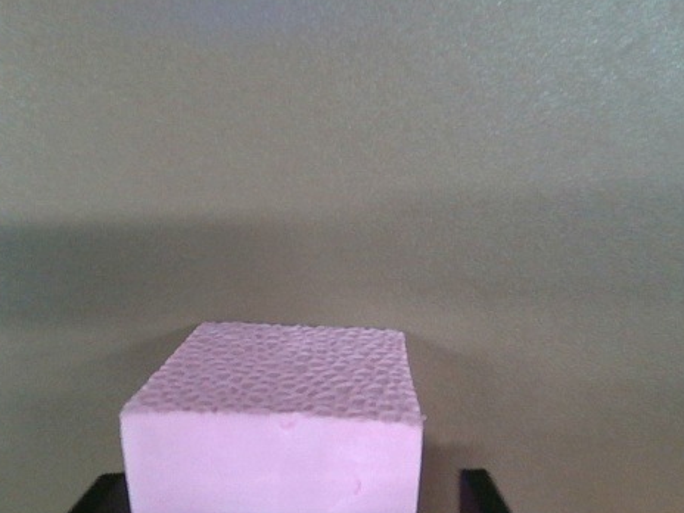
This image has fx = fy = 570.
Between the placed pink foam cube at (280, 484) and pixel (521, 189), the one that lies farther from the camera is pixel (521, 189).
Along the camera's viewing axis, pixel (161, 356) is 17.3 centimeters out.
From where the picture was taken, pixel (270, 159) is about 15.9 centimeters away.
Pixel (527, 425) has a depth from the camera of 17.1 centimeters.
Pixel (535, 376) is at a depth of 16.8 centimeters.
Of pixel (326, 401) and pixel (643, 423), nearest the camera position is pixel (326, 401).
